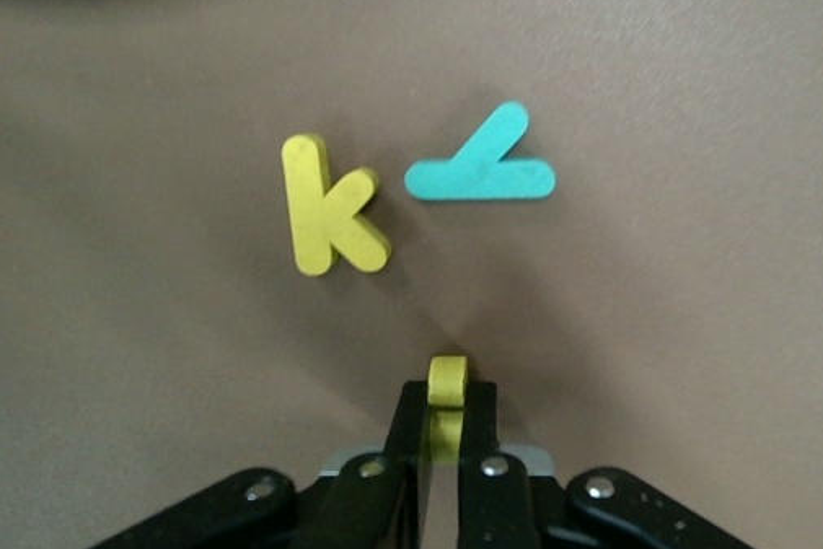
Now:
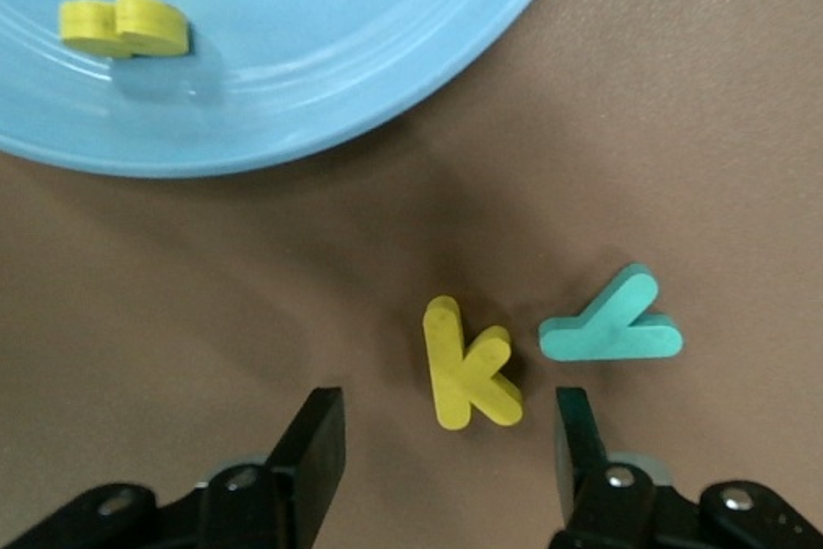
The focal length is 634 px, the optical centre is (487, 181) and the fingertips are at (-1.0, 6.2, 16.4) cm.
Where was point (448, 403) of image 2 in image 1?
[308, 244]
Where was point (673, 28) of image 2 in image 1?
out of view
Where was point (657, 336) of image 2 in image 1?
[528, 173]
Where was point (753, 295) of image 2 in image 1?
[632, 134]
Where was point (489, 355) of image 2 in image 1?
[351, 192]
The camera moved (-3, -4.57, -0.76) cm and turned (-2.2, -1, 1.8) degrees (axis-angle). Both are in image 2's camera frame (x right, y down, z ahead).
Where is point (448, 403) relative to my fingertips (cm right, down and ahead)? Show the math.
Match in image 1: (308, 244)
Lens distortion: small
With the camera's turn undone = (308, 244) rotated by (2.2, 1, -1.8) degrees = (322, 225)
Parallax in y = 225 - 403 = -178 px
Pixels from centre = 225 - 181 = 44 px
Depth = (focal length × move down - pixels from centre × move ahead) / parallax = (634 × (-4.57) - 44 × (-0.76)) / (-178) = (-2897.38 - (-33.44)) / (-178) = -2863.94 / (-178) = 16.1 cm
Right of the camera = (x - centre x) × depth / focal length = (448 - 487) × 16.1 / 634 = -1.0 cm
Down from the camera = (y - centre y) × depth / focal length = (403 - 181) × 16.1 / 634 = 5.6 cm
From the fingertips = (right, down, depth) - fingertips = (-1.0, 5.6, 16.1) - (-1.0, 6.2, 16.4) = (0.0, -0.6, -0.3) cm
Between the fingers? yes
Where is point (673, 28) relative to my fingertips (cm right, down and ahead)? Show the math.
Match in image 1: out of view, so can't triangulate
Depth ≈ 14.8 cm
Right of the camera = (x - centre x) × depth / focal length = (673 - 487) × 14.8 / 634 = 4.3 cm
Down from the camera = (y - centre y) × depth / focal length = (28 - 181) × 14.8 / 634 = -3.6 cm
From the fingertips = (right, down, depth) - fingertips = (4.3, -3.6, 14.8) - (-1.0, 6.2, 16.4) = (5.3, -9.8, -1.6) cm
Between the fingers? no
